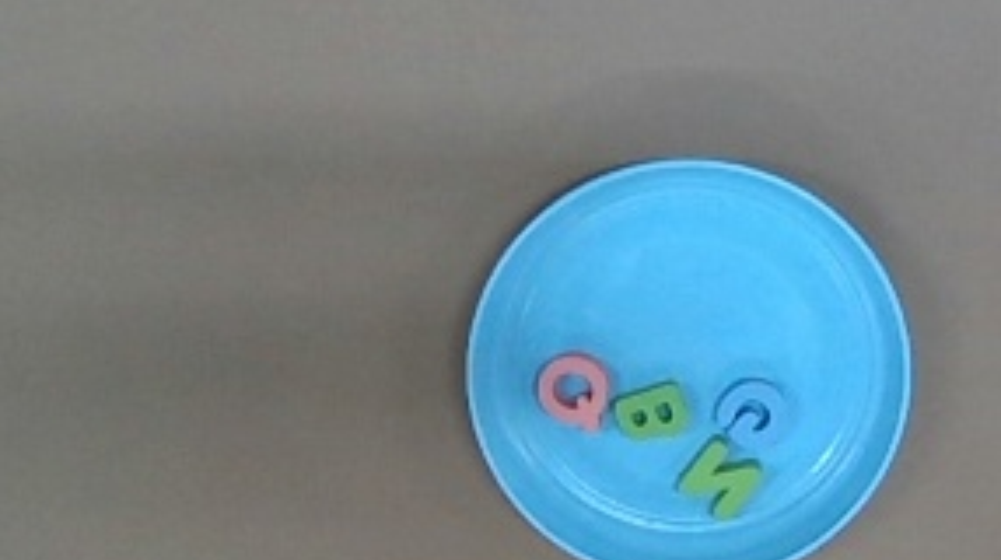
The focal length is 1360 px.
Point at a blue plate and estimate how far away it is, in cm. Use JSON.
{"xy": [691, 355], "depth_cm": 62.4}
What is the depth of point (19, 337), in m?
0.628
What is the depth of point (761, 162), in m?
0.614
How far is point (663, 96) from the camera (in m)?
0.610
